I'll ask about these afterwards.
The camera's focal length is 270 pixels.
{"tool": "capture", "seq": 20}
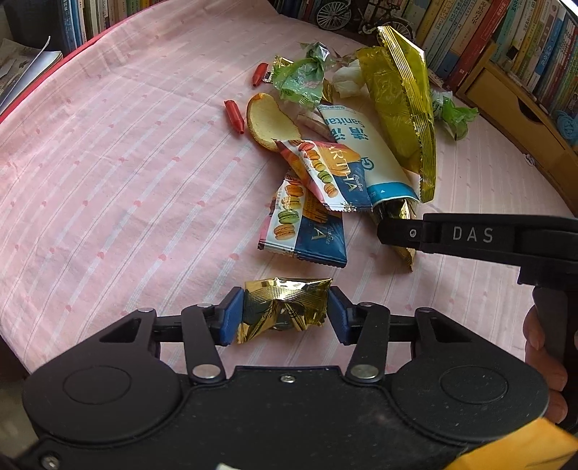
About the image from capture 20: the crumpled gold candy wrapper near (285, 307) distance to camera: 14.2 cm
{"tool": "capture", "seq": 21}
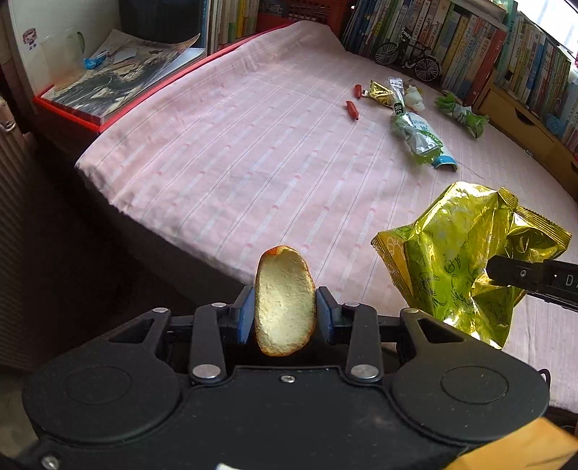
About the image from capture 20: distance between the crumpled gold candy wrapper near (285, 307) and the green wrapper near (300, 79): 19.4 cm
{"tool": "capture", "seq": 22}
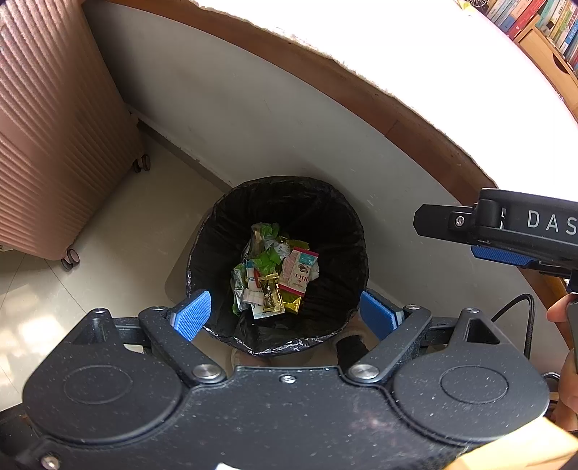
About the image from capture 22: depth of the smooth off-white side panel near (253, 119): 42.5 cm
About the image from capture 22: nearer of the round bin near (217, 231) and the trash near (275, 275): the round bin
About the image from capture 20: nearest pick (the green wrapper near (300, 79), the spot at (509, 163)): the green wrapper near (300, 79)
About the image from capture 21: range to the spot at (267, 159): 29.2 cm
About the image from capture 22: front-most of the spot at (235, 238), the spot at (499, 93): the spot at (499, 93)
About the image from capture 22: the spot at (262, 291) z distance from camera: 50.1 cm
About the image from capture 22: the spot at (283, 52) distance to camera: 22.0 cm
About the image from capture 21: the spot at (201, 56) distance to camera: 34.2 cm
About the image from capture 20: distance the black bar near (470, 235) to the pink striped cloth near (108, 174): 25.0 cm
